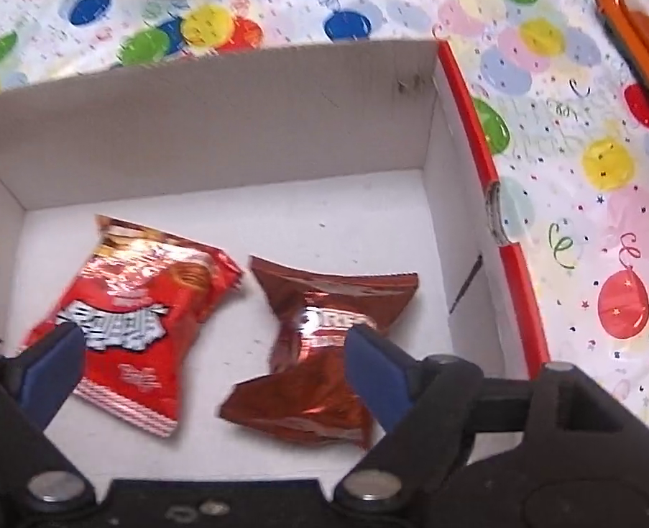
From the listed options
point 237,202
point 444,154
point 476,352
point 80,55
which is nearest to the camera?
point 476,352

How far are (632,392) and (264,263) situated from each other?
0.746 ft

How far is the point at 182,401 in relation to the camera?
0.279m

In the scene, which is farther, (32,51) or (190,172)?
(32,51)

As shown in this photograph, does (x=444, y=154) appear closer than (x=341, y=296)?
No

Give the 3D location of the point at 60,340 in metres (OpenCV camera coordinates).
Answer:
(-0.057, 0.018, 0.107)

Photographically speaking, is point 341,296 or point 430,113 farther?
point 430,113

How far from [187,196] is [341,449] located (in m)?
0.184

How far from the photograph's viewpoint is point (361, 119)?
0.297 metres

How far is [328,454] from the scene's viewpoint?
0.873ft

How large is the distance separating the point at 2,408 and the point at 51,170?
0.901ft

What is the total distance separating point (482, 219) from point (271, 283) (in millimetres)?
111

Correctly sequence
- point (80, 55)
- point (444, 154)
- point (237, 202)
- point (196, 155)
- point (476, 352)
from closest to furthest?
point (476, 352), point (444, 154), point (196, 155), point (237, 202), point (80, 55)

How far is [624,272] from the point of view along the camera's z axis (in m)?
0.298

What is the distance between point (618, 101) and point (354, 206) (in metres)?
0.238

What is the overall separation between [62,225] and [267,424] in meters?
0.198

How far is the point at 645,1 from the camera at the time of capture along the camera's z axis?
321 millimetres

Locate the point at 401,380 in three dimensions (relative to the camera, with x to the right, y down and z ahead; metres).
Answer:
(0.016, 0.023, 0.104)

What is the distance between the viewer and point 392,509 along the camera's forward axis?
2.32 inches

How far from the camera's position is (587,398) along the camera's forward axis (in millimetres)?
86

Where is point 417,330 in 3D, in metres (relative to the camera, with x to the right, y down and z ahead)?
(0.053, 0.037, 0.297)

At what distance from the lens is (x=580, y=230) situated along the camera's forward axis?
0.315 metres

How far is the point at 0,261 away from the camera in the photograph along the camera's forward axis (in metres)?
0.295
